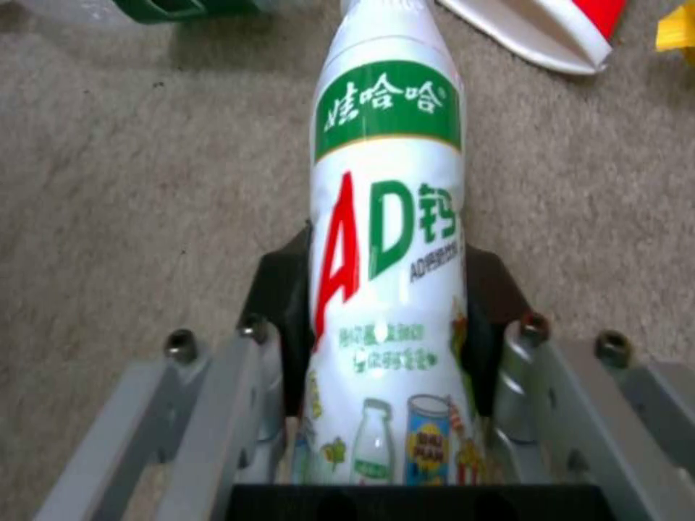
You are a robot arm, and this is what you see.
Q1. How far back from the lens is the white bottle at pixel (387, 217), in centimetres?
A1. 8.9

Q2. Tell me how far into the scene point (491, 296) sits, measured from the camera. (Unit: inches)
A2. 3.7

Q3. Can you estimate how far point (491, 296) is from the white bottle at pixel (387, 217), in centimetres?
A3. 3.2

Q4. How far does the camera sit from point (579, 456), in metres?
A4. 0.064

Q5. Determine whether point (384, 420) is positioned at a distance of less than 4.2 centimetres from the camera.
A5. no

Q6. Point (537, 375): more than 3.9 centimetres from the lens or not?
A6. yes

